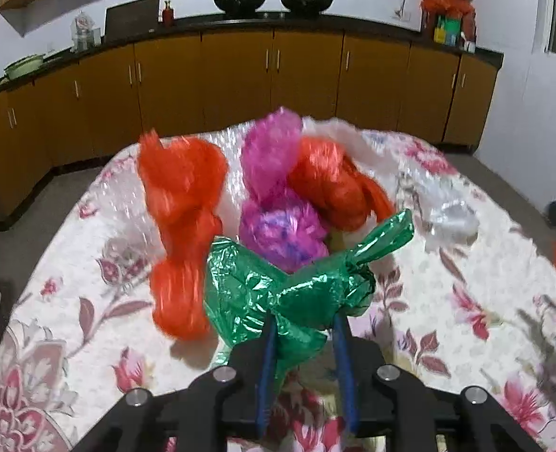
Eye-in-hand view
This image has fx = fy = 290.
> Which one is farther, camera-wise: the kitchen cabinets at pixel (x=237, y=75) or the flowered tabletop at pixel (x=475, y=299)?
The kitchen cabinets, it's more distant.
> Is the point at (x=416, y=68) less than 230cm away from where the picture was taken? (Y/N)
Y
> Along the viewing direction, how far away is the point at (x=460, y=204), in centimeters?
26.0cm or so.
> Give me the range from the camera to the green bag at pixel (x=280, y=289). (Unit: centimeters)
It's roughly 12.1cm from the lens.
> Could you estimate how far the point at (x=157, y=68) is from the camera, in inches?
Roughly 52.3in from the viewpoint.
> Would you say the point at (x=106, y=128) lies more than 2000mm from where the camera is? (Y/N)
N
